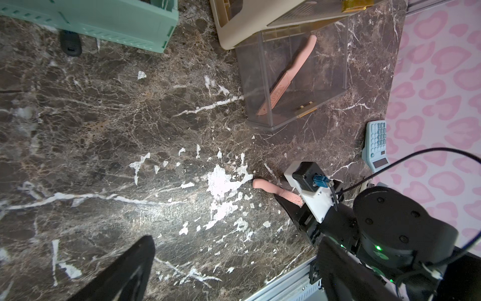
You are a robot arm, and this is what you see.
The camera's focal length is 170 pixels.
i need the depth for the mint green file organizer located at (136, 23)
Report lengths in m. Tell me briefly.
Estimated at 0.143 m.
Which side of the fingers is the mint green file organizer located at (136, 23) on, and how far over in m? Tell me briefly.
Roughly 0.084 m left.
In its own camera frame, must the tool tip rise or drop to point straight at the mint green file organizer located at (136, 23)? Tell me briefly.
That's a move up.
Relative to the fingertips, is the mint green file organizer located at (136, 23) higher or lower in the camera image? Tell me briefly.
The mint green file organizer located at (136, 23) is higher in the camera image.
